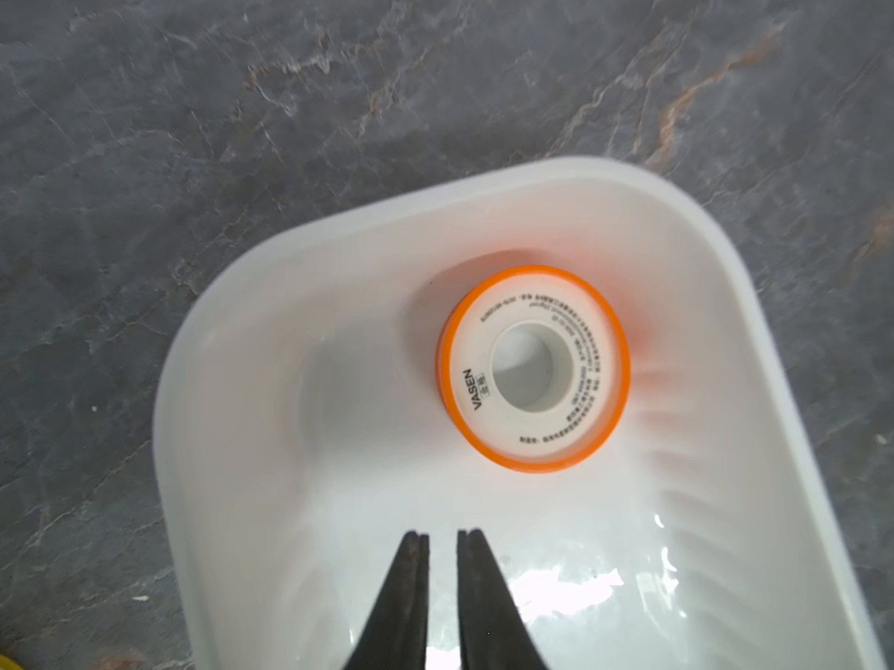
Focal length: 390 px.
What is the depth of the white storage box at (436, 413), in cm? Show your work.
Physical size ≈ 16.8 cm
Opposite edges: (154, 413), (798, 413)
Size in pixels = 798 − 154 = 644 px
Depth = focal length × physical size ÷ size in pixels = 390 × 16.8 ÷ 644 = 10.2 cm
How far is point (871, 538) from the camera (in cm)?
17.1
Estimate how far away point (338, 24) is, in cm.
17.9
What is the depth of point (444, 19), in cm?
18.3
